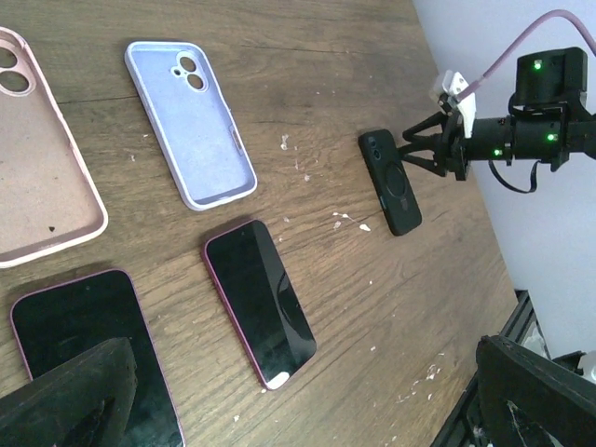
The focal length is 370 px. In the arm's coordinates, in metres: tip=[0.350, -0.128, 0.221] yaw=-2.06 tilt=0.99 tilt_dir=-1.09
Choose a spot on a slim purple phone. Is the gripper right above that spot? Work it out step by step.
Slim purple phone: pixel (243, 261)
Going straight down, the gripper lands at: (104, 353)
Error right in the image ≈ 0.102 m
Error up in the image ≈ 0.078 m
Image right, in the arm's axes = (cos(yaw), sin(yaw)) = (cos(-2.06), sin(-2.06)) = (-0.470, -0.883)
Image up, in the arm's axes = (-sin(yaw), cos(yaw)) = (0.883, -0.470)
Move = error right * image right + error up * image up = 0.102 * (-0.470, -0.883) + 0.078 * (0.883, -0.470) = (0.021, -0.127) m
New position = tip + move = (0.350, -0.128) + (0.021, -0.127) = (0.371, -0.255) m
Length of the move = sqrt(0.021^2 + (-0.127)^2) = 0.129 m
Lined up (within 0.02 m)? 0.129 >= 0.02, so no
